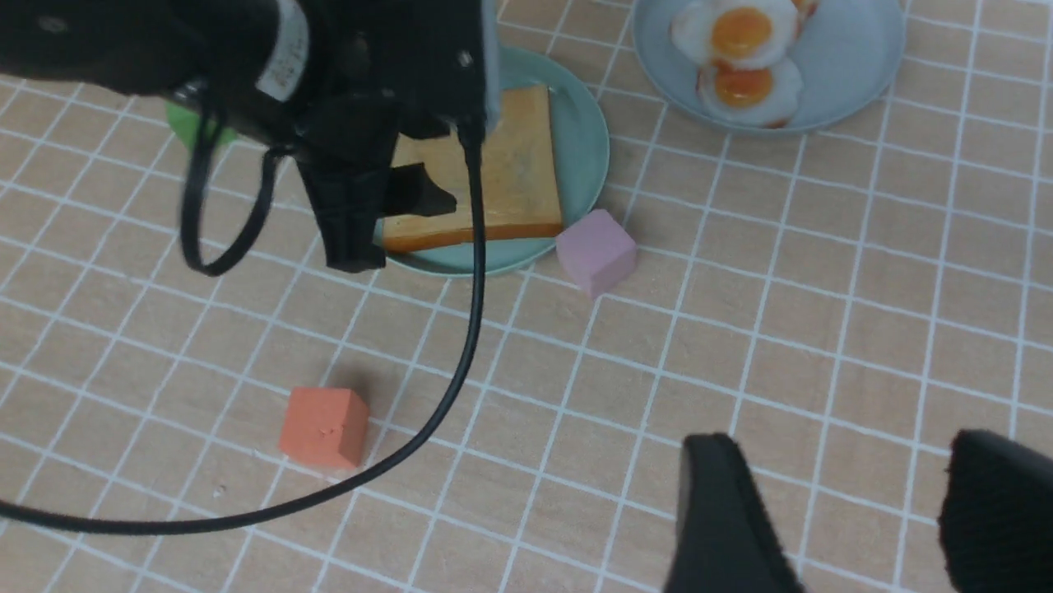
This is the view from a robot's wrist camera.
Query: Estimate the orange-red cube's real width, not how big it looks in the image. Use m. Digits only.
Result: 0.047
